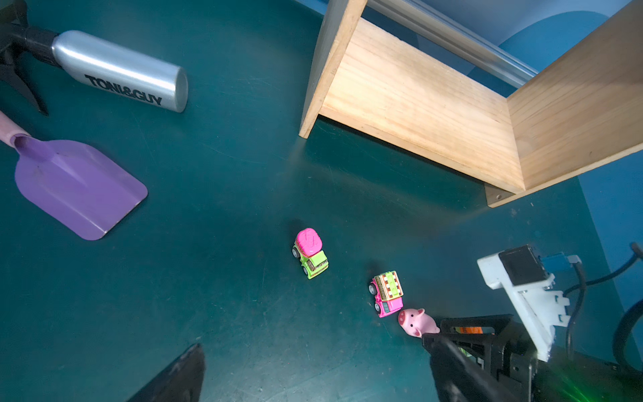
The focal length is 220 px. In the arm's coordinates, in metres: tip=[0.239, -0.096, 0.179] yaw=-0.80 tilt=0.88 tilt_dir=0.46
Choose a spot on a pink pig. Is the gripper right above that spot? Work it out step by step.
Pink pig: at (418, 324)
Spot straight below the gripper: (259, 329)
Gap right in the image ~ 0.195 m
Gap up in the image ~ 0.001 m
Image right, in the arm's axes = (cos(yaw), sin(yaw)) = (cos(-0.80), sin(-0.80)) = (0.697, -0.717)
Image up, in the arm's axes = (-sin(yaw), cos(yaw)) = (0.717, 0.697)
Move = gap right * image right + gap up * image up = 0.195 * (0.697, -0.717) + 0.001 * (0.717, 0.697) = (0.137, -0.139) m
New position = tip + move = (0.239, -0.096) + (0.137, -0.139) = (0.376, -0.235) m
Length of the move = sqrt(0.137**2 + (-0.139)**2) = 0.195 m
Lined up (within 0.02 m)? 0.195 >= 0.02, so no
